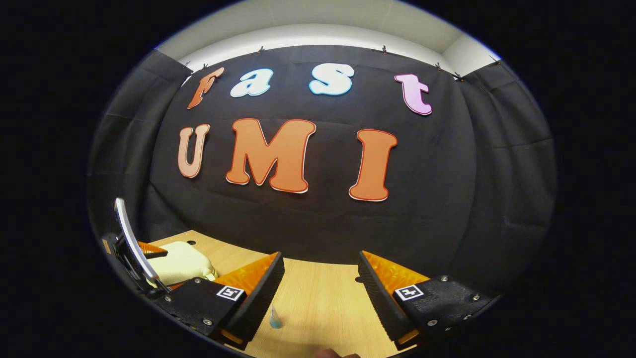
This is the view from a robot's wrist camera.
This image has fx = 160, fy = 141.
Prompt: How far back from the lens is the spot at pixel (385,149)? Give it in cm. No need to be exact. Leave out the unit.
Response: 55

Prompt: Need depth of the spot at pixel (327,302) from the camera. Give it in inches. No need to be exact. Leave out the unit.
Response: 15

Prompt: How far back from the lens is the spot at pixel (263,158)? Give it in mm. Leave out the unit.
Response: 575

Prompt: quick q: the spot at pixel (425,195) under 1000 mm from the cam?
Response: yes

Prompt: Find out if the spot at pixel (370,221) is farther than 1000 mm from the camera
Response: no

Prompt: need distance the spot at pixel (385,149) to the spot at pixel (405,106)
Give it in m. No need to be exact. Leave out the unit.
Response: 0.26

